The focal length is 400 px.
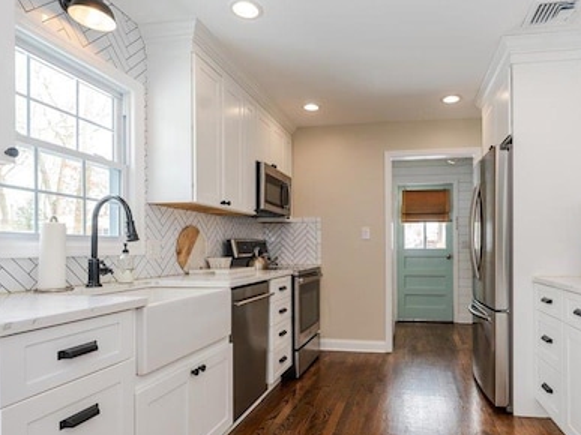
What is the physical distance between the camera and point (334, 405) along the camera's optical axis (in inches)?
106

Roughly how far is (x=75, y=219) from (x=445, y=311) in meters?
4.90

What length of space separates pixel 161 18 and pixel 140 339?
194 centimetres

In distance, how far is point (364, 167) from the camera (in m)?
4.27

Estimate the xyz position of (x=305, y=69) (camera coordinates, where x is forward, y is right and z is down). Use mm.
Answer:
(3187, 143, -1115)

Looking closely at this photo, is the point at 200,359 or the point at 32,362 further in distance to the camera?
the point at 200,359

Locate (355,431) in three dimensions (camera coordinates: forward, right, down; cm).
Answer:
(227, 39, 127)

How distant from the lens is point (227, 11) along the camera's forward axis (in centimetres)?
249

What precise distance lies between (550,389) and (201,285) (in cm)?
209

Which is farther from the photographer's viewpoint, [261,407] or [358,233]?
[358,233]

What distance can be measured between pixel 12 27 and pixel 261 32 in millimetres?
1428

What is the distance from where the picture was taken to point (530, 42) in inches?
96.8

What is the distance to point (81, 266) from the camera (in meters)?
2.21

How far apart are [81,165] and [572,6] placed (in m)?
2.82

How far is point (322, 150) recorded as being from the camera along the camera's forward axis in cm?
447

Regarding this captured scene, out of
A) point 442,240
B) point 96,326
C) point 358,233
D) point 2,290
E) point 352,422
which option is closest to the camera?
point 96,326

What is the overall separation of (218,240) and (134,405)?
204cm

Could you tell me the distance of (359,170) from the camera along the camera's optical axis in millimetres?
4284

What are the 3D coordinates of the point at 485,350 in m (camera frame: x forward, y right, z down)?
(2.65, 1.40, 0.96)

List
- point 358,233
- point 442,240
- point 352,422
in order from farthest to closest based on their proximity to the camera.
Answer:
point 442,240 > point 358,233 > point 352,422

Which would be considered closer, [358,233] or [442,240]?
[358,233]

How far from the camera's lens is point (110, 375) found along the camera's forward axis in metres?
1.45

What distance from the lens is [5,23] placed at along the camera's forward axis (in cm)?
158
